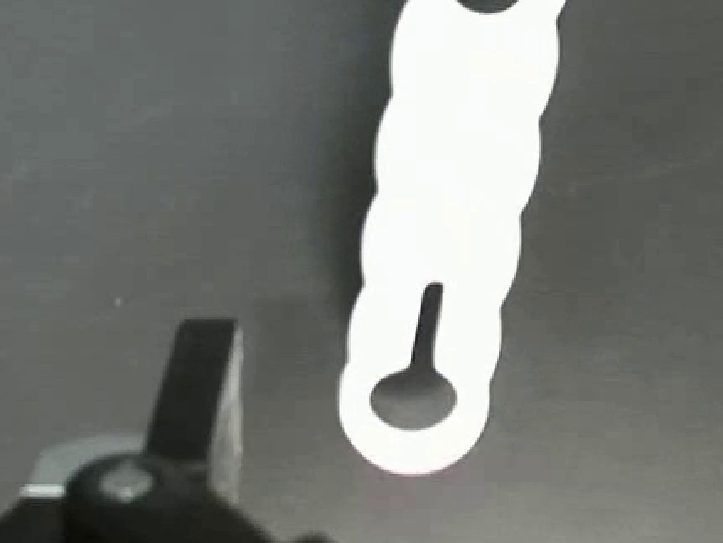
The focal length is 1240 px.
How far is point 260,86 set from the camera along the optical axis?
17.8 centimetres

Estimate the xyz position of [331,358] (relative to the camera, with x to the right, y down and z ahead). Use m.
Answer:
(-0.005, 0.013, 0.189)

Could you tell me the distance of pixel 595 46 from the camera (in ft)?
0.578

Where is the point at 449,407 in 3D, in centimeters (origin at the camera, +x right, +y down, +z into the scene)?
(1.3, 2.1, 19.0)

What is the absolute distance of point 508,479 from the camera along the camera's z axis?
19.4 cm

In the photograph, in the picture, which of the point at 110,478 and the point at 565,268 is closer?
the point at 110,478

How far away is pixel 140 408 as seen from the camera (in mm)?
191

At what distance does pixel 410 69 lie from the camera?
6.70 inches

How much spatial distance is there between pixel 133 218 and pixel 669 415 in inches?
3.42

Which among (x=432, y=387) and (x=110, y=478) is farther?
(x=432, y=387)

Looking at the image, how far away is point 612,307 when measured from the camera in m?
0.187

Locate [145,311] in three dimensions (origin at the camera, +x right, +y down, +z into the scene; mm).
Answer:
(-33, 6, 187)

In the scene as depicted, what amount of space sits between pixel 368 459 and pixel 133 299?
1.73 inches

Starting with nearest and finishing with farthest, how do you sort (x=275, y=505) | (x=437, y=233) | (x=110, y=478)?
(x=110, y=478) → (x=437, y=233) → (x=275, y=505)

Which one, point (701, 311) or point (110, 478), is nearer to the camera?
point (110, 478)

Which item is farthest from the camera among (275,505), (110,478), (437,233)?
(275,505)

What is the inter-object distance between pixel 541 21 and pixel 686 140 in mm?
29

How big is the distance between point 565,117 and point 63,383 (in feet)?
0.281

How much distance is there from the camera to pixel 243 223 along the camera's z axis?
18.3cm

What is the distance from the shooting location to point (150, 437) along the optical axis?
0.129 meters

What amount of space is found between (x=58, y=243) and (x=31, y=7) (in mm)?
35

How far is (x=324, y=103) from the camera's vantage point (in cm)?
17.8
